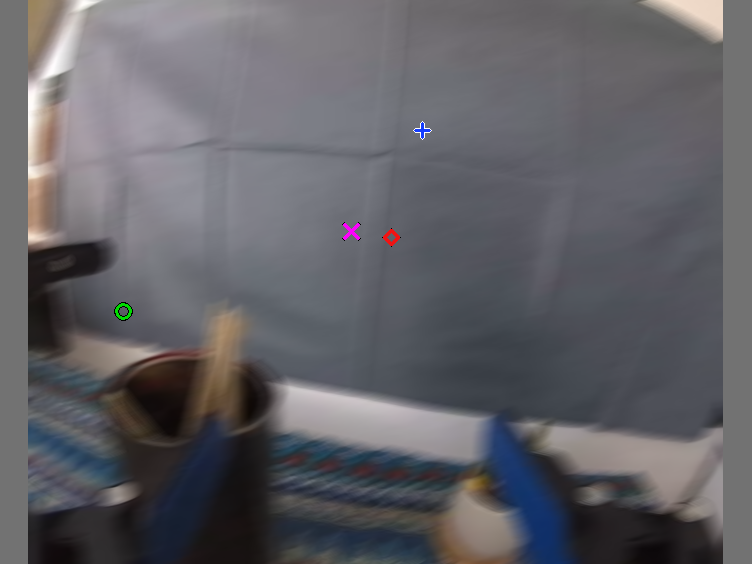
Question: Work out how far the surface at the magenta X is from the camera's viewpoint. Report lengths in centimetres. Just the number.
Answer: 44.3

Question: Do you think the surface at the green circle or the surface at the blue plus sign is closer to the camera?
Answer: surface at the blue plus sign

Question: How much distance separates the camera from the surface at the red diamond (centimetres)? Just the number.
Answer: 43.9

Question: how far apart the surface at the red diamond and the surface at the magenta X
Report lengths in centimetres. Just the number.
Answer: 4.7

